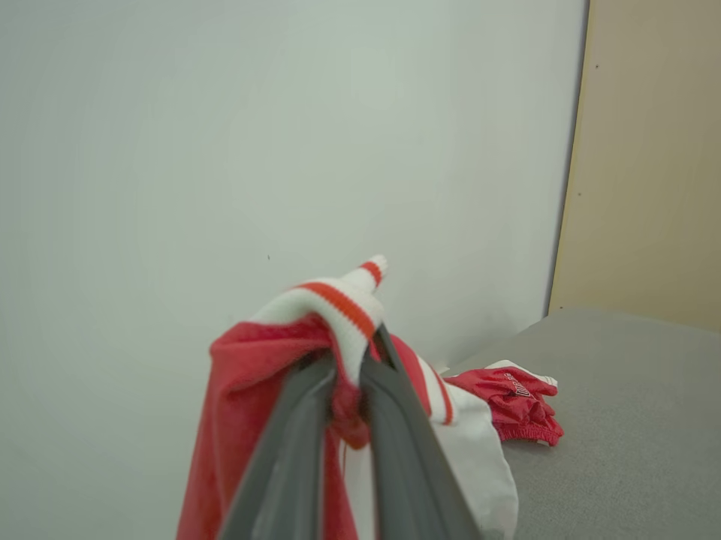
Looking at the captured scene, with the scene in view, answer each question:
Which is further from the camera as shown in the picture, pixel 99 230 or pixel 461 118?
pixel 461 118

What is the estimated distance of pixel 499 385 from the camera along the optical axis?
0.548 meters

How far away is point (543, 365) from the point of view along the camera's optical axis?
2.577ft

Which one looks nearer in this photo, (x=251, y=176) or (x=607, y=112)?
(x=251, y=176)

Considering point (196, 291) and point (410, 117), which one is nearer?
point (196, 291)

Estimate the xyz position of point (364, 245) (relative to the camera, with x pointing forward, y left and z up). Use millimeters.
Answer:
(843, -9, 56)

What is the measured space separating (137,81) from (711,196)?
1382mm

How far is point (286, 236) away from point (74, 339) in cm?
37.6

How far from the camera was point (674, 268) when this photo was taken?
1.115 meters

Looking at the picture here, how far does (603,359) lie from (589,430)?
0.982 feet

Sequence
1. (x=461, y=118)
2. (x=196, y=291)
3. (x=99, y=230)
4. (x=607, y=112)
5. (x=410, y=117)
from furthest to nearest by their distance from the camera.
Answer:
1. (x=607, y=112)
2. (x=461, y=118)
3. (x=410, y=117)
4. (x=196, y=291)
5. (x=99, y=230)

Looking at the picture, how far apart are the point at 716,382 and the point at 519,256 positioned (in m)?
0.709

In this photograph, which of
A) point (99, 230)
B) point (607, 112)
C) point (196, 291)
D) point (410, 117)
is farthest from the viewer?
point (607, 112)

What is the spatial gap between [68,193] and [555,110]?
150.1 cm

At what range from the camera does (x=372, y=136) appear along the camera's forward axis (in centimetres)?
81.4

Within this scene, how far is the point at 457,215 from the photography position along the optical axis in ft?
3.509

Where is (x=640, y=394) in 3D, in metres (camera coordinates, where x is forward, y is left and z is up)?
(0.670, -0.506, -0.227)

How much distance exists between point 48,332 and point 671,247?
58.95 inches

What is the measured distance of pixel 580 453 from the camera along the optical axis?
525mm

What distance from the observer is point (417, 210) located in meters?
0.949

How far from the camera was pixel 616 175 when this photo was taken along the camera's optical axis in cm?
119.4

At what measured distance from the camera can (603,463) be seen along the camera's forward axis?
1.650ft

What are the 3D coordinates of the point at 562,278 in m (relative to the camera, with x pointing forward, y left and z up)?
(1.361, -0.729, -0.032)
